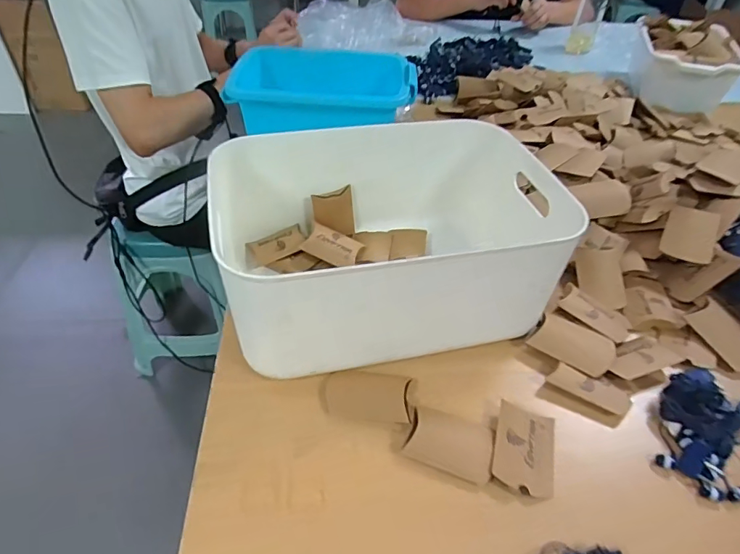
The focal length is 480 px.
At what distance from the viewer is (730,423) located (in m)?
0.49

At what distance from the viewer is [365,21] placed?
129.6 cm

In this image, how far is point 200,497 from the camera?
41.5 cm

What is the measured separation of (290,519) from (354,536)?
0.06 meters

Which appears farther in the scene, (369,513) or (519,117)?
(519,117)

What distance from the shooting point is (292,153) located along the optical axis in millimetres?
650

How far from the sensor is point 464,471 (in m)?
0.44

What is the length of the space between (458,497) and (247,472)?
0.19 m

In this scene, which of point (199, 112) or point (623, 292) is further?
point (199, 112)

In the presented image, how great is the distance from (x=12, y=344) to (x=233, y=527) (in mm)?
1499

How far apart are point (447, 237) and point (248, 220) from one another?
288 millimetres

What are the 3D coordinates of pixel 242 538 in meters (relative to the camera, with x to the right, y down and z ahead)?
(-0.105, 0.215, 0.394)

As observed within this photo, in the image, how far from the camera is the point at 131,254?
1181 mm

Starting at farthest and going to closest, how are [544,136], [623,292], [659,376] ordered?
1. [544,136]
2. [623,292]
3. [659,376]

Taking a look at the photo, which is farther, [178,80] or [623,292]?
[178,80]

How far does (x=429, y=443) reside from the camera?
1.499 feet

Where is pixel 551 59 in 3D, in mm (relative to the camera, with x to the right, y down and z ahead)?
(564, -674, 1487)

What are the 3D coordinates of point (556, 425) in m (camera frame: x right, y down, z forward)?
(0.187, 0.149, 0.482)

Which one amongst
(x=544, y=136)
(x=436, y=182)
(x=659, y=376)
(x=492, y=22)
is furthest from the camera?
(x=492, y=22)

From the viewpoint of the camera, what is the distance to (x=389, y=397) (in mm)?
487

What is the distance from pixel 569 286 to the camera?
0.61 metres

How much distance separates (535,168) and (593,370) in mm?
240

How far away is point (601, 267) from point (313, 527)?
0.48 m
